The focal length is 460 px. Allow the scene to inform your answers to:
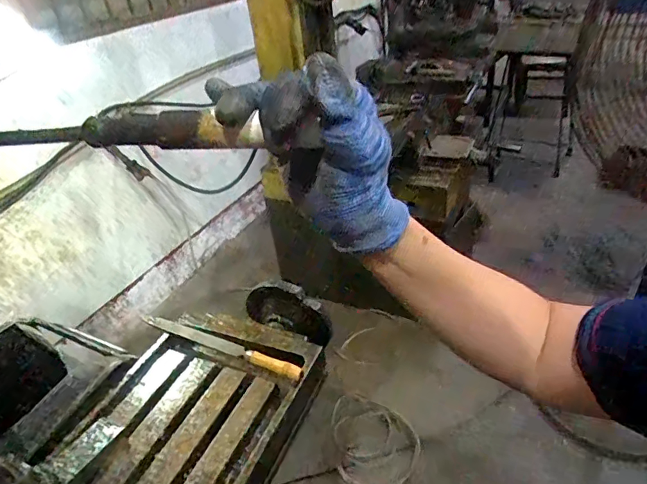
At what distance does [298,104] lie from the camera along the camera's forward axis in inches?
9.32

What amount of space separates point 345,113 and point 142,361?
1.765 ft

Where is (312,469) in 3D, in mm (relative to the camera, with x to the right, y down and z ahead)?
(-32, 683, 1369)

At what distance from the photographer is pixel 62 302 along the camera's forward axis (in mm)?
1680

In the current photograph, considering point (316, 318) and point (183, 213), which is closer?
point (316, 318)

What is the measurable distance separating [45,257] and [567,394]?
1.722 meters

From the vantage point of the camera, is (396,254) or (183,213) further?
(183,213)

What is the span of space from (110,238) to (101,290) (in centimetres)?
21.3

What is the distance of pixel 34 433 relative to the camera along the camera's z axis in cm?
54.3

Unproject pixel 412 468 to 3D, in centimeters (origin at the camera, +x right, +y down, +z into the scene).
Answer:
(27.3, 69.4, 140.2)

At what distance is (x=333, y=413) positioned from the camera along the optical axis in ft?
4.825

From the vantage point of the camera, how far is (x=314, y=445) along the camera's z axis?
141.3 centimetres

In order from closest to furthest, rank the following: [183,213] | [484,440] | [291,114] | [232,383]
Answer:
[291,114] → [232,383] → [484,440] → [183,213]

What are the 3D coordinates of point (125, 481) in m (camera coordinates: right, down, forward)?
(-0.216, 0.261, 0.497)

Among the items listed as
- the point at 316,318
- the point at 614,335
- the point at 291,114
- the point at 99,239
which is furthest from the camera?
the point at 99,239

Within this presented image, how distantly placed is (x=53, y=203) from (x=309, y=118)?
5.409ft

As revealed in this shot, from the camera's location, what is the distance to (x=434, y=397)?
1.453m

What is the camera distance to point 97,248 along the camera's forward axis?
5.884 feet

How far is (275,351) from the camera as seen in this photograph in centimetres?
63.9

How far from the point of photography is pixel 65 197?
5.320 feet

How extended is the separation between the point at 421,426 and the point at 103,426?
1.145 m

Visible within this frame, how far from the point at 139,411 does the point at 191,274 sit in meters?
1.772
